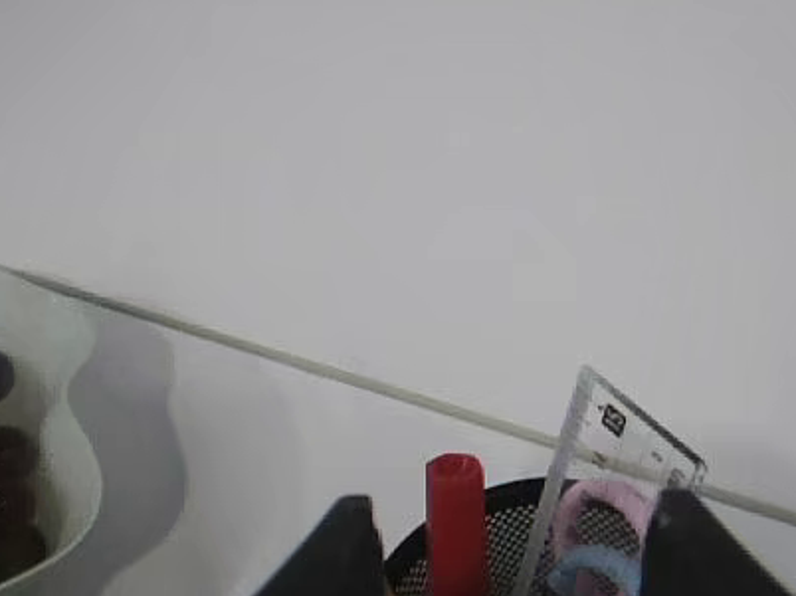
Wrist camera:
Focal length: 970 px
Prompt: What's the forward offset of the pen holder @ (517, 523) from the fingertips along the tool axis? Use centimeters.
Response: Approximately 7.5 cm.

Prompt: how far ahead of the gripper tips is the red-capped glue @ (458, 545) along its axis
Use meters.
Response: Approximately 0.058 m.

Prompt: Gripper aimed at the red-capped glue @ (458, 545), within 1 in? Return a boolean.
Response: False

